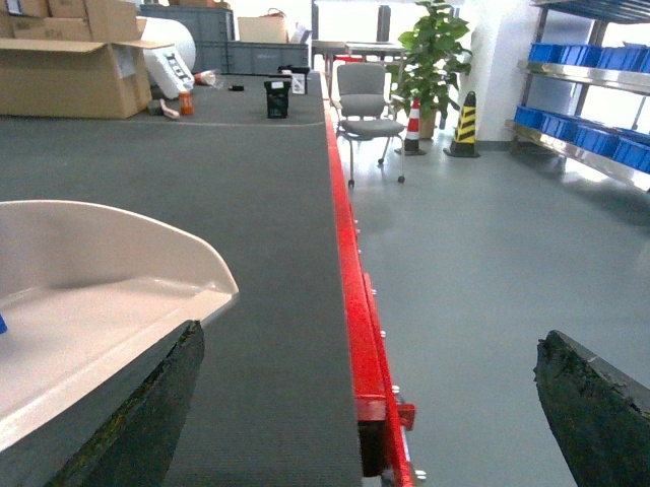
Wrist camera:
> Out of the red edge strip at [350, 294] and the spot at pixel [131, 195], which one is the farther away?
the spot at pixel [131, 195]
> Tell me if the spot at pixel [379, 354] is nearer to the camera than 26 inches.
yes
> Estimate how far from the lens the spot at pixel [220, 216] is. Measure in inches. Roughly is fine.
30 inches
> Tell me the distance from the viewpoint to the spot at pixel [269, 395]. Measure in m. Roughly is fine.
0.38 meters
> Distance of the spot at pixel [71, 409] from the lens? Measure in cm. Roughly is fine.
7 centimeters
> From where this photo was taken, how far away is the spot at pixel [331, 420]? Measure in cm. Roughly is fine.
36 centimeters
